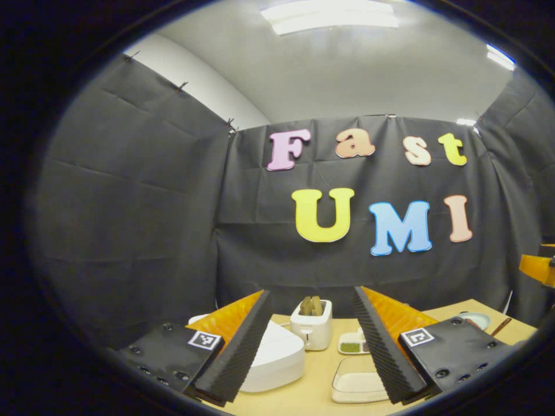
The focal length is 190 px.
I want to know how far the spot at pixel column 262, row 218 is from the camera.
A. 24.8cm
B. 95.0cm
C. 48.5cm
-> B
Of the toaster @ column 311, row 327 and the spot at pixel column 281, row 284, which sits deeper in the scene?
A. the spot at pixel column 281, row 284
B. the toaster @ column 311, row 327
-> A
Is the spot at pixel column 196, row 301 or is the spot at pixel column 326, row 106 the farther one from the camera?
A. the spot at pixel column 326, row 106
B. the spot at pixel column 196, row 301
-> A
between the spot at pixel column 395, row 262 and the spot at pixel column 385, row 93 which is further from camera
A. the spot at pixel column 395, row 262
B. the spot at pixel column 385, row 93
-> B
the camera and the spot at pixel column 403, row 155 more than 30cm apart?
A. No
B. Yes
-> B
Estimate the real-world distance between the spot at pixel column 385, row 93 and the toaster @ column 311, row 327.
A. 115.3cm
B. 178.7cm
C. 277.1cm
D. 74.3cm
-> C
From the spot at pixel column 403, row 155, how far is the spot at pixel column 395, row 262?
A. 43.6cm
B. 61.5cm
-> B
